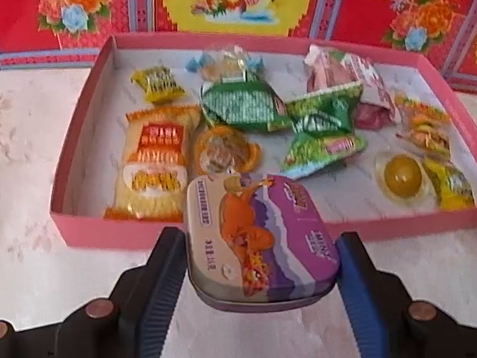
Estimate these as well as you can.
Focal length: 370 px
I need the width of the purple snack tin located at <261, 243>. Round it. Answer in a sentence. The purple snack tin located at <261, 243> is approximately 5 centimetres in width.
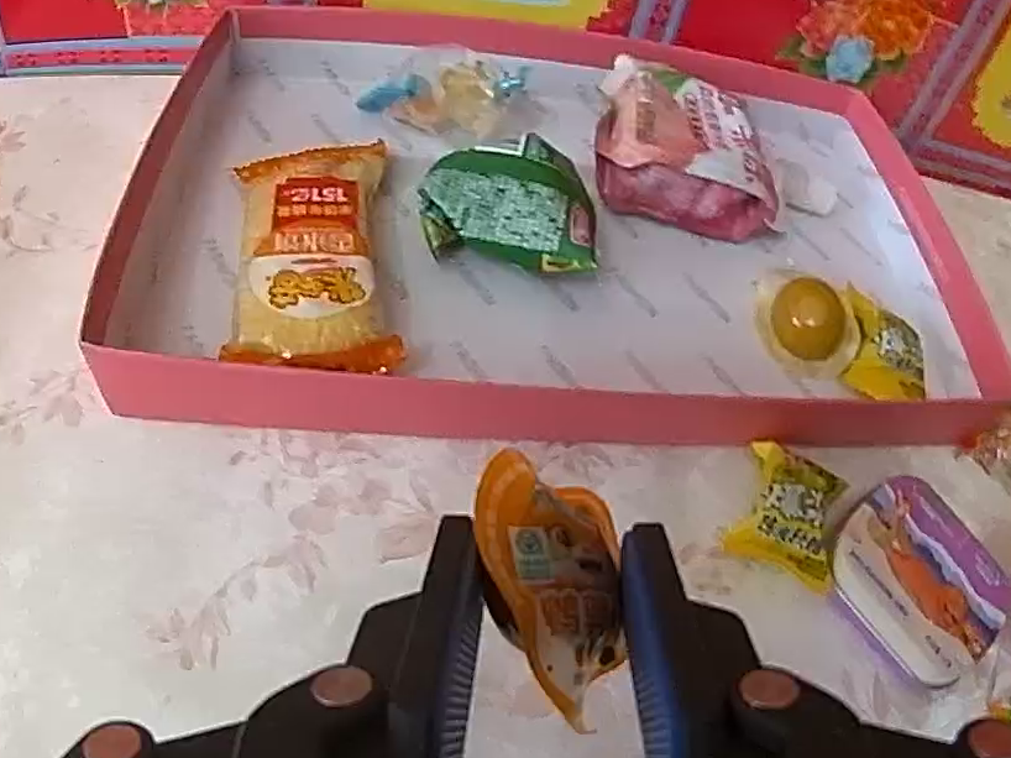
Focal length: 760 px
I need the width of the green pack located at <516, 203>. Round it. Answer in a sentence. The green pack located at <516, 203> is approximately 5 centimetres in width.
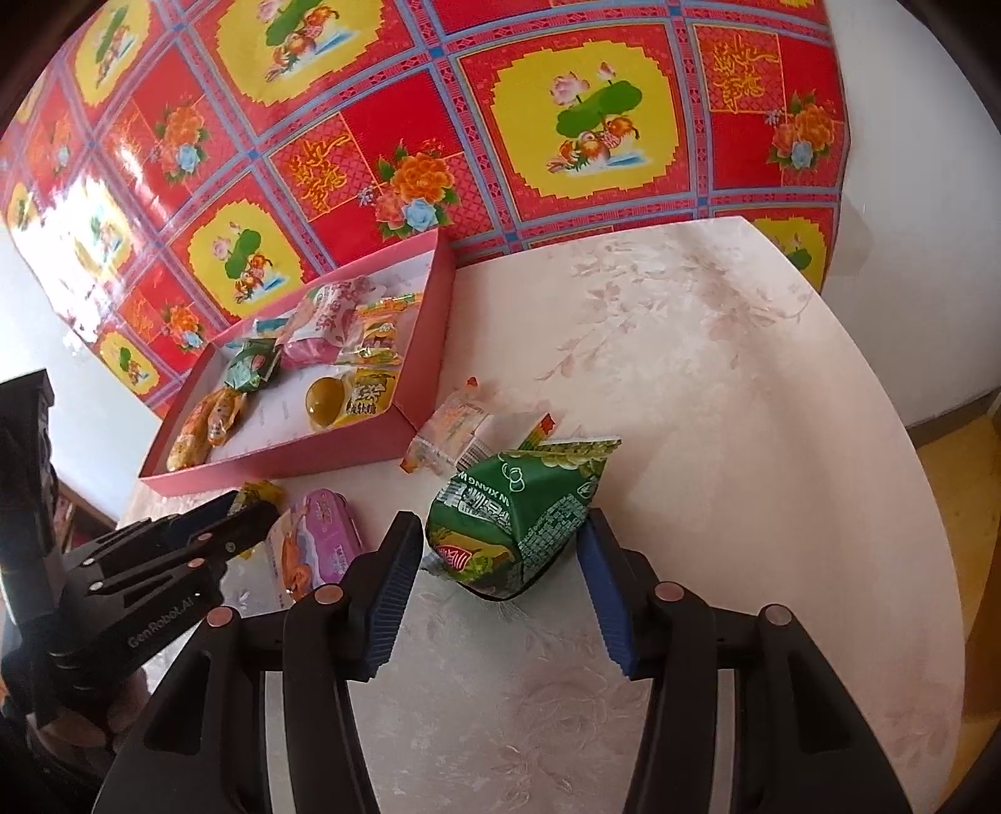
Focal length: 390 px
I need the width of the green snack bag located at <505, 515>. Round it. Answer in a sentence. The green snack bag located at <505, 515> is approximately 3 centimetres in width.
